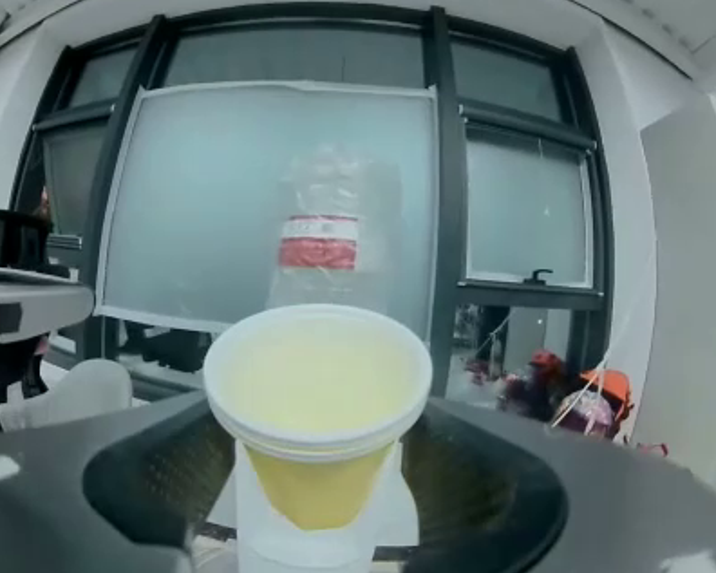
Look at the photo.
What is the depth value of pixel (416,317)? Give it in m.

1.194

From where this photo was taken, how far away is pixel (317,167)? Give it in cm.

46.9

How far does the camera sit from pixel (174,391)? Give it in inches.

44.8

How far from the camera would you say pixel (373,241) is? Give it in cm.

51.3

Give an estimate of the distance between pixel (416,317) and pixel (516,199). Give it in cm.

74.7

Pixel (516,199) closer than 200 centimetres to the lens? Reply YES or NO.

YES

